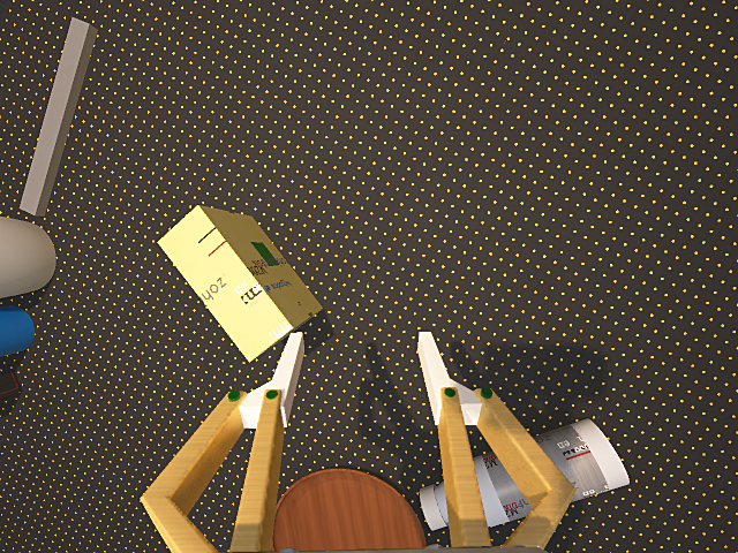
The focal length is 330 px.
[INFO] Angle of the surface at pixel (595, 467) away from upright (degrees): 71
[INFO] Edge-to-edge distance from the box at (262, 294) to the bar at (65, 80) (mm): 186
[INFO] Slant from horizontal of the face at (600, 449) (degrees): 40
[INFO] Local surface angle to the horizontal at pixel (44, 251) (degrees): 81
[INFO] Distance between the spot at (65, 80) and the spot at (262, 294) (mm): 302
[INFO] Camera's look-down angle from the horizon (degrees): 81
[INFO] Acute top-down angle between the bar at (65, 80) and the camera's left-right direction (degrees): 67
